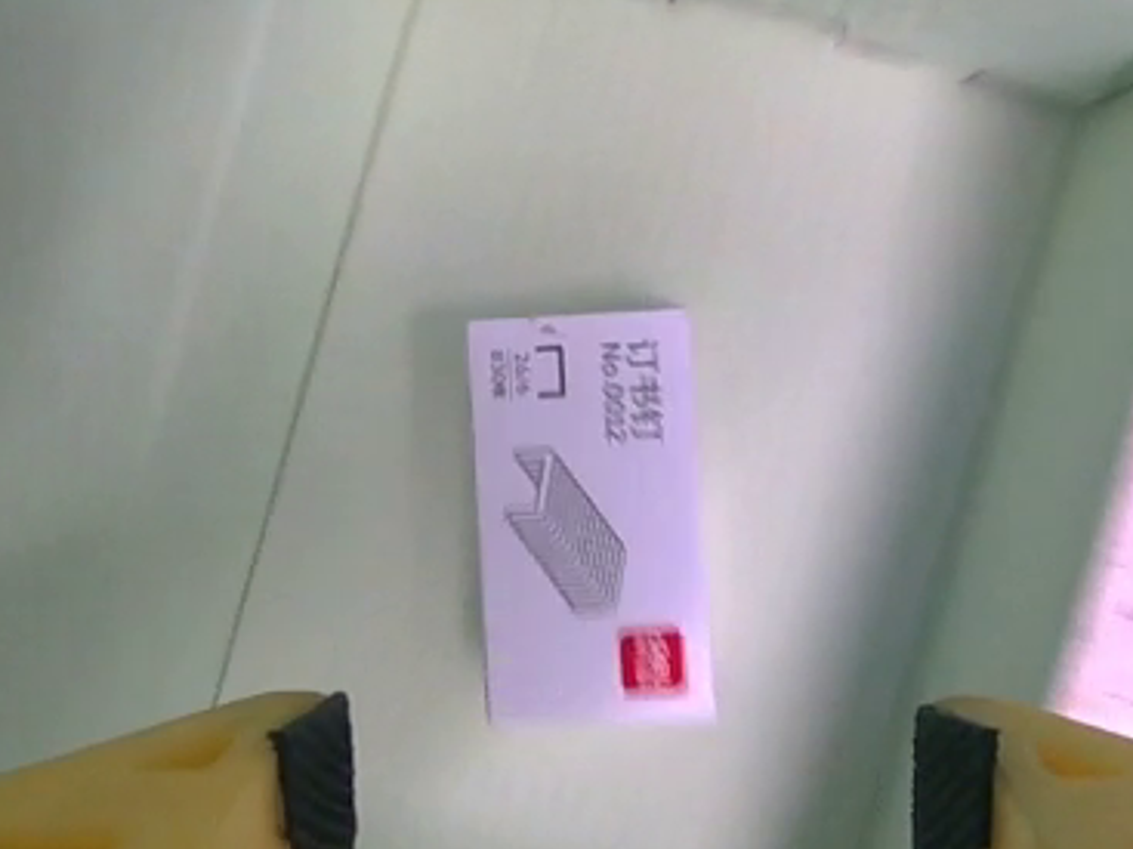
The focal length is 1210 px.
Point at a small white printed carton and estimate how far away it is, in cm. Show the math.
Location: (588, 557)
Opposite edges: (578, 315), (602, 722)
Span in the image = sqrt((602 - 578)^2 + (722 - 315)^2) = 408 px
Real span: about 5.4 cm
Distance from the camera = focal length * real span / span in the image = 1210 * 5.4 / 408 = 16.0 cm
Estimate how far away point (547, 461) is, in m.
0.161
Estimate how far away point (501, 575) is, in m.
0.161
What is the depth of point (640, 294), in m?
0.178
